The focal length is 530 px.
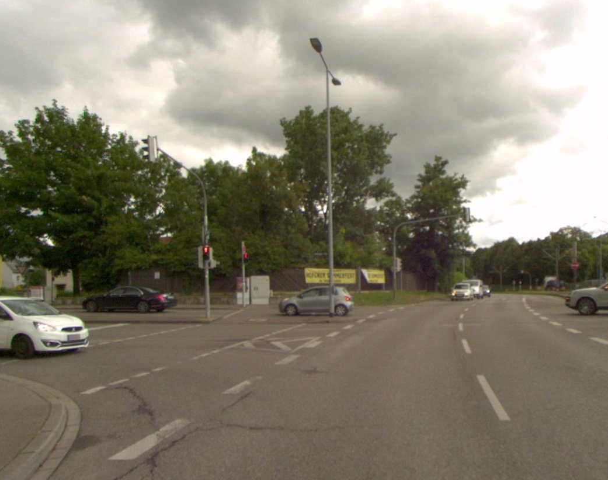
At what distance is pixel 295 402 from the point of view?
7796 mm

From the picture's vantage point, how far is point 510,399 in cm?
729

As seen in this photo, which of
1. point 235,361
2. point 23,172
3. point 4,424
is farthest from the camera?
point 23,172

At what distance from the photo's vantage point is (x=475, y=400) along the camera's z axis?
7.37 metres

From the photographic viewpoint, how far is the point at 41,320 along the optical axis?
14.3 m

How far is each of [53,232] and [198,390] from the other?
114 ft

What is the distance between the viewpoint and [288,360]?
40.4 ft

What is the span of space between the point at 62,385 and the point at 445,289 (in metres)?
49.1

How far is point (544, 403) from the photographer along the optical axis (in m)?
6.91

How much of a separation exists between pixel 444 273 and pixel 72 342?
4094 cm

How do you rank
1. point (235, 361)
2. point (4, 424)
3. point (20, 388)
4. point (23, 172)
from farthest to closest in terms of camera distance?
1. point (23, 172)
2. point (235, 361)
3. point (20, 388)
4. point (4, 424)

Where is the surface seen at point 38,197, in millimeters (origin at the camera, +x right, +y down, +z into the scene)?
(-17840, -2750, 39667)

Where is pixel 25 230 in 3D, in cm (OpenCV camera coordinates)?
(-1867, -40, 3937)

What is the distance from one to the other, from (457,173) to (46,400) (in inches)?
1748

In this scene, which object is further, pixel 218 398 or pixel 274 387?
pixel 274 387

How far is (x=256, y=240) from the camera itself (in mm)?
35055

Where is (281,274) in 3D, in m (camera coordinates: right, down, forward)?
(-1.26, 2.42, 36.62)

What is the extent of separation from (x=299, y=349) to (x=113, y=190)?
28.4 metres

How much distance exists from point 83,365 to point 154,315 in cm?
1588

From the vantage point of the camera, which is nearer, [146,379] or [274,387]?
[274,387]

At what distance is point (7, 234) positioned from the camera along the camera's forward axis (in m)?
40.3

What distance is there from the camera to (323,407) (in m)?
7.41

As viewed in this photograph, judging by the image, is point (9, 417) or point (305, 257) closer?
point (9, 417)
